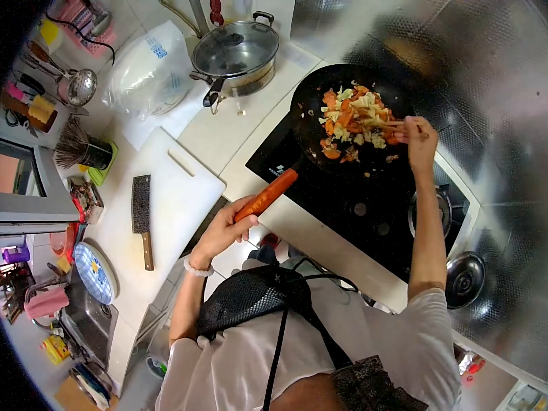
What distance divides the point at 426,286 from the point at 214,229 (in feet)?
1.27

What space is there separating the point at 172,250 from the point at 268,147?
1.328 feet

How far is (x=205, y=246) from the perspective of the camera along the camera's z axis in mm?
341

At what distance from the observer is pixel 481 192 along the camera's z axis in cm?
54.5

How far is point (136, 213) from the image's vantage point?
0.55m

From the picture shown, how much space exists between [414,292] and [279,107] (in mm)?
575

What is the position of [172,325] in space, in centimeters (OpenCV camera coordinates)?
(-20.7, 22.9, 32.7)

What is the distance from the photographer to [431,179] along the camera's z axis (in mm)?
298

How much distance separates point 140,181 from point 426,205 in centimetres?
74.3

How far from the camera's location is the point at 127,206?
56.0 centimetres

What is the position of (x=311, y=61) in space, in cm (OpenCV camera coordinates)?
(10.9, -48.6, 58.0)

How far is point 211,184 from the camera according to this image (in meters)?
0.56

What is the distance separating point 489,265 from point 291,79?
2.934ft

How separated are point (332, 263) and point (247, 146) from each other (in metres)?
0.39

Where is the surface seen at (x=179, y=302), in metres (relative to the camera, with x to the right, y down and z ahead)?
(-0.179, 0.175, 0.328)

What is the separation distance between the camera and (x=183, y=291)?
0.33 metres

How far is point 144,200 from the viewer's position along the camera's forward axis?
1.820 feet

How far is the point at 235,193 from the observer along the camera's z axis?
1.864ft
